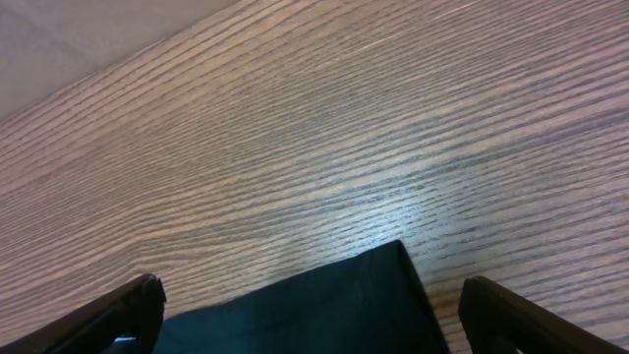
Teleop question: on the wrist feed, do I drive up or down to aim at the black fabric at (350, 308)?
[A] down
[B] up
[A]
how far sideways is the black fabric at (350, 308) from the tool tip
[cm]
1.9 cm to the right
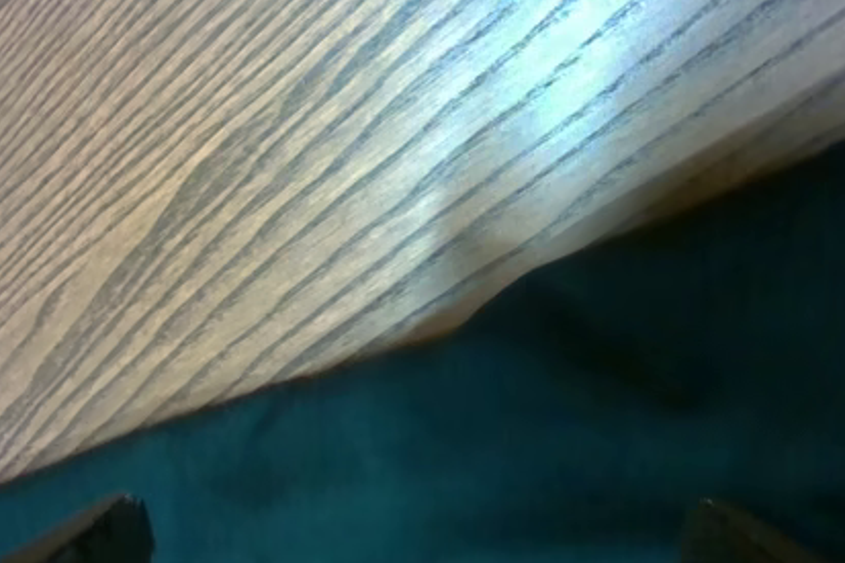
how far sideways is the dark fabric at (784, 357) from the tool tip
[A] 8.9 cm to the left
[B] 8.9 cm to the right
[B]
